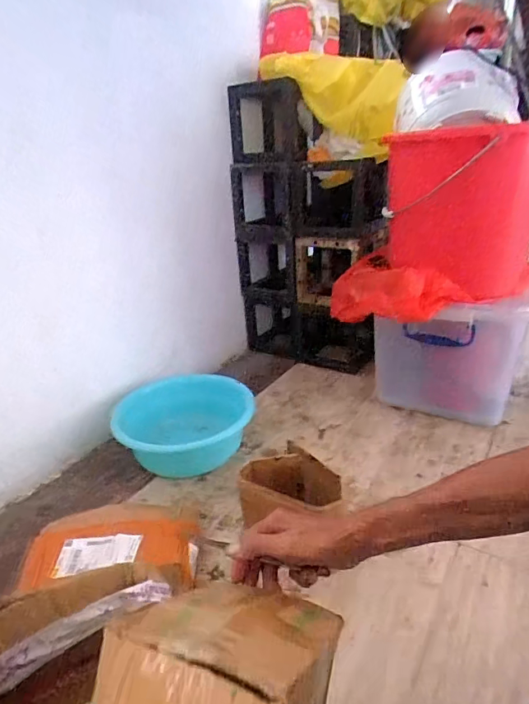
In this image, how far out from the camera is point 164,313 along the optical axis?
4.341 ft

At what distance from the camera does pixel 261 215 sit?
1.424 meters

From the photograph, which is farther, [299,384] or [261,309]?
[261,309]

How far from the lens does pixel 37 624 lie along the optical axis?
0.532m

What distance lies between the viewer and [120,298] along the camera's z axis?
46.79 inches

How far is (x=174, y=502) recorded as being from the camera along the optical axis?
91.2cm

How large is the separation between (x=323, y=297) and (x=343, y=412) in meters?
0.378

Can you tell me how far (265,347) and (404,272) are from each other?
0.643 meters

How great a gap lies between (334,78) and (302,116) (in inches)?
6.16

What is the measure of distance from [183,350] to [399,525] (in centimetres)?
102.9

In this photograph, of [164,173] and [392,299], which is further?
[164,173]

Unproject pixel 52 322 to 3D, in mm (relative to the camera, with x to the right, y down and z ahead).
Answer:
(-485, -69, 1034)

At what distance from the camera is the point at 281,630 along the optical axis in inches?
13.82

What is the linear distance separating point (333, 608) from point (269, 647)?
0.417 metres

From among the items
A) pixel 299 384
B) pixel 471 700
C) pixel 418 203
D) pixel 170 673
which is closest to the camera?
pixel 170 673

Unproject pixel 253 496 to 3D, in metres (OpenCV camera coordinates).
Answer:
(-0.019, 0.235, 0.732)

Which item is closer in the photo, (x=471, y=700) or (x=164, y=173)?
(x=471, y=700)

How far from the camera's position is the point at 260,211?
1.398 m

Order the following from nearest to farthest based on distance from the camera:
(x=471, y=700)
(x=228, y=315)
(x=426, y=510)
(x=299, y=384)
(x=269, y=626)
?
(x=269, y=626), (x=426, y=510), (x=471, y=700), (x=299, y=384), (x=228, y=315)

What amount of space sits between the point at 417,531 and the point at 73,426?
2.938 feet

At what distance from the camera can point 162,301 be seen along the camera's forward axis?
1301 millimetres

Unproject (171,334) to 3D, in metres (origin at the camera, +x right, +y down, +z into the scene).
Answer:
(-0.278, -0.051, 1.352)

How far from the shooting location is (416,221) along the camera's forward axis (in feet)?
3.112
